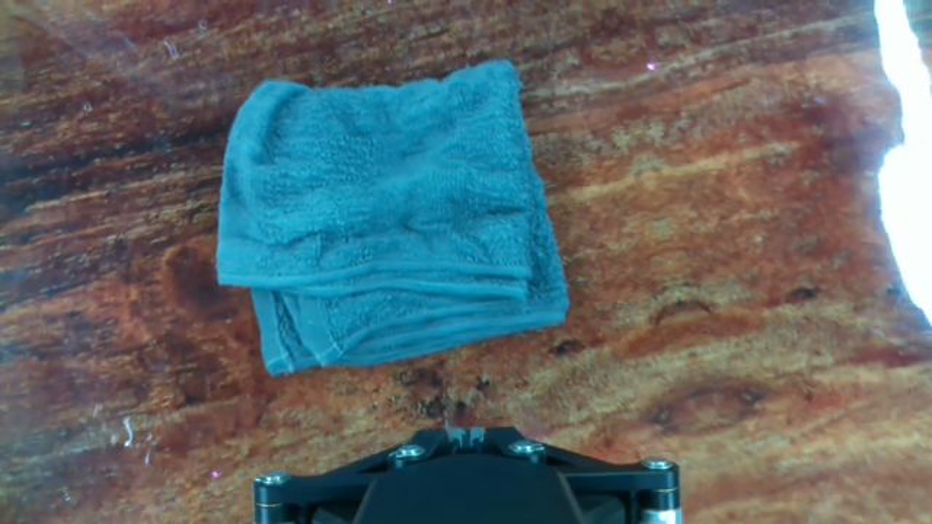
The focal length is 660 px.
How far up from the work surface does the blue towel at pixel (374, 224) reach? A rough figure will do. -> Its top is 5 centimeters up.
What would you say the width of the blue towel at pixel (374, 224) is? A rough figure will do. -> My estimate is 19 centimeters.
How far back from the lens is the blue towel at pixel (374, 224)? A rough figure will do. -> 38 centimeters from the camera.
